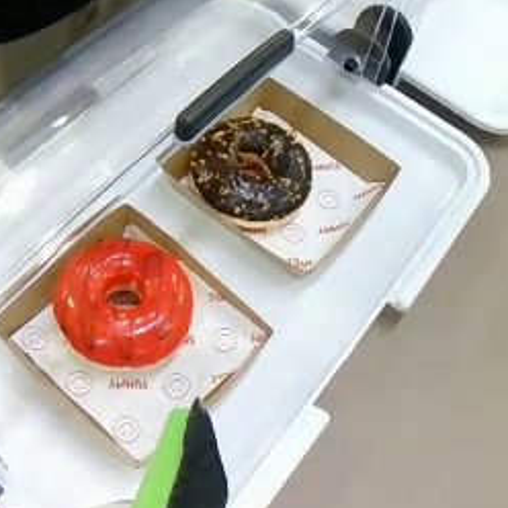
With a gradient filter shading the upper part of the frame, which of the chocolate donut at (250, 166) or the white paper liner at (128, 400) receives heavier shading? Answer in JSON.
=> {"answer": "the chocolate donut"}
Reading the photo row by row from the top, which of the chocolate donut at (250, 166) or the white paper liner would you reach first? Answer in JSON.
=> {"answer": "the chocolate donut"}
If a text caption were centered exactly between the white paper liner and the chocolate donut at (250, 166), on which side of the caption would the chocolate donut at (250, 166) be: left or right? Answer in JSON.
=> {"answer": "right"}
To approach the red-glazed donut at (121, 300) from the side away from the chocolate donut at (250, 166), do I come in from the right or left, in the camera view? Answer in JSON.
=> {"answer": "left"}
